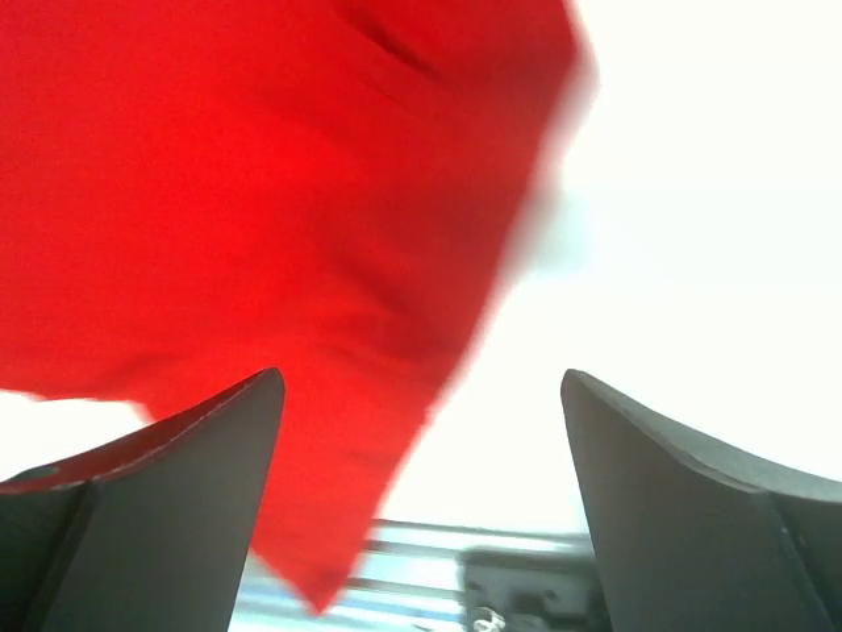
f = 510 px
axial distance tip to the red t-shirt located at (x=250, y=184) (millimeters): 115
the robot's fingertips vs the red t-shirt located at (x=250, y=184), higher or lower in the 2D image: lower
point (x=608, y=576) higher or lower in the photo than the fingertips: lower
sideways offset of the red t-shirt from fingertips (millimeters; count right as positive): -77
